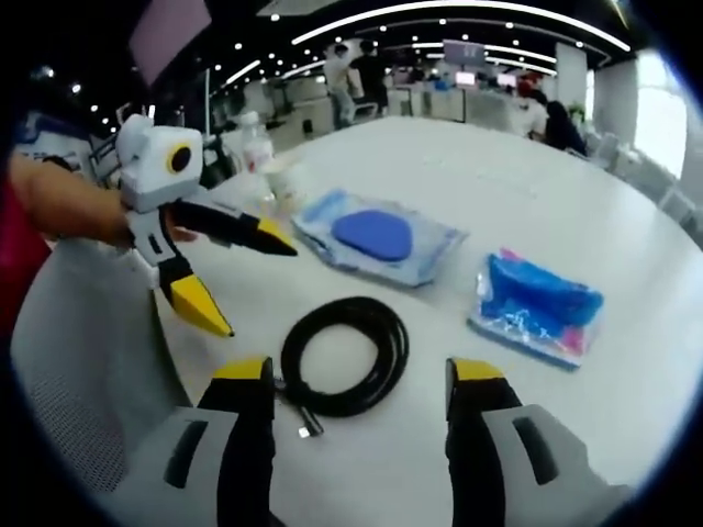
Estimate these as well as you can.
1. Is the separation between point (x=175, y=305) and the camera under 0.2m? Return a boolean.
true
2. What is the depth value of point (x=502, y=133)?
0.732m
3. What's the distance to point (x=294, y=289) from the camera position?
0.247m
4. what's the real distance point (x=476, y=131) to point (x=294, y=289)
0.916m
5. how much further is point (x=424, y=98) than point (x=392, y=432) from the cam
3.160m
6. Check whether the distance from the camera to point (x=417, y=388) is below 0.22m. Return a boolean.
true
